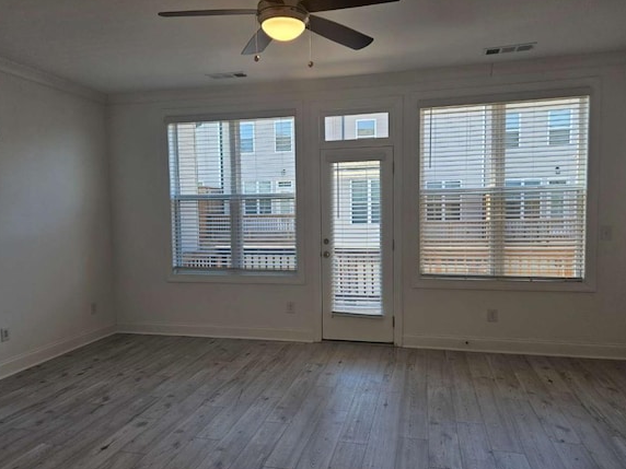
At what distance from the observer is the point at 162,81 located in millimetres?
4408

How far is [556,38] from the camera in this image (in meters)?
3.35

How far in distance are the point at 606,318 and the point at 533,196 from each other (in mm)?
1311

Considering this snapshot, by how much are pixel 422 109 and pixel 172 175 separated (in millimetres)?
2839

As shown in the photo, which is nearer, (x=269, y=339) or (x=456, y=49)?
(x=456, y=49)

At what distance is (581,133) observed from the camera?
12.6 feet

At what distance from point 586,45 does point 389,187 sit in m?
2.02

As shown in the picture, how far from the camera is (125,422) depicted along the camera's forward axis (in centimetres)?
284

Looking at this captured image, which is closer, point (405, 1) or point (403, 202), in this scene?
point (405, 1)

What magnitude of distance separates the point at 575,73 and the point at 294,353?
3.71 metres

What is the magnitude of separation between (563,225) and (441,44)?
6.61ft

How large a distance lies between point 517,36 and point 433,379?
2842 millimetres

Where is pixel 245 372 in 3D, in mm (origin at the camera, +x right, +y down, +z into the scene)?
(-595, 1220, 3691)

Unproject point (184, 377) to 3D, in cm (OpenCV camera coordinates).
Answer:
(-110, 123, 359)

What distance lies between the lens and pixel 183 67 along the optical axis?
3959 mm

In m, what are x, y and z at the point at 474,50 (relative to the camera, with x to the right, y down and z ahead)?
(1.39, -1.58, 3.59)

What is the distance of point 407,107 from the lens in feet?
13.7

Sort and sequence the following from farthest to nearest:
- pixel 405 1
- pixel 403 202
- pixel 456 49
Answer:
pixel 403 202, pixel 456 49, pixel 405 1

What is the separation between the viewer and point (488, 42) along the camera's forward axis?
3.39 metres

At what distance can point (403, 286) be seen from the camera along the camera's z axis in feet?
14.0

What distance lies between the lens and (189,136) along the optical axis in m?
4.76

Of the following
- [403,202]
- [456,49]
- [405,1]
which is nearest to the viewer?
[405,1]
